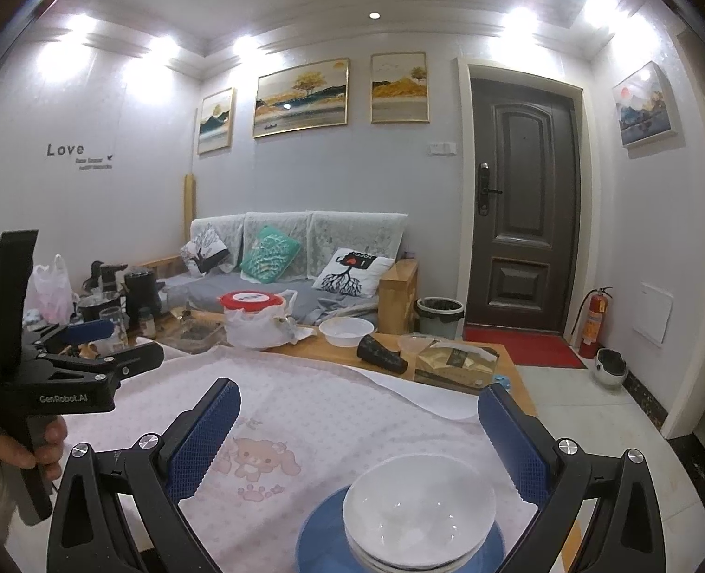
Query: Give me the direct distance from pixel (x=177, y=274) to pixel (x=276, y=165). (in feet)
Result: 4.1 feet
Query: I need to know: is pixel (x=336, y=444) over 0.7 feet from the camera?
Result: yep
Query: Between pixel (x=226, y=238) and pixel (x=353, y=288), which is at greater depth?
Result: pixel (x=226, y=238)
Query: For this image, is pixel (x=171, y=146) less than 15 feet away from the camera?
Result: yep
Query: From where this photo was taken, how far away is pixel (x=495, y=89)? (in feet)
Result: 5.2 feet
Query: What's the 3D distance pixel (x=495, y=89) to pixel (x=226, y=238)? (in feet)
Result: 7.9 feet
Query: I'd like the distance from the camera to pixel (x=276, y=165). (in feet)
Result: 6.6 feet
